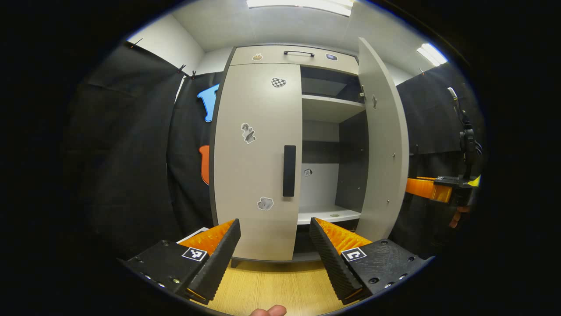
How far does the camera sit from the shelves @ (329, 214)?
(a) 45.7 cm
(b) 69.2 cm
(a) 45.7 cm
Which one is less deep in the scene, point (347, 218) or point (179, 181)?
(a) point (347, 218)
(b) point (179, 181)
(a) point (347, 218)
What is the distance between the camera and point (322, 125)?
(a) 63.3 cm
(b) 32.1 cm
(a) 63.3 cm
How much more distant from the viewpoint is point (338, 82) than point (288, 156)?
(a) 11.6 cm
(b) 25.5 cm
(c) 122.7 cm
(d) 55.9 cm
(a) 11.6 cm
Is point (275, 124) more than 20 cm from where the picture was taken?
(a) No
(b) Yes
(b) Yes
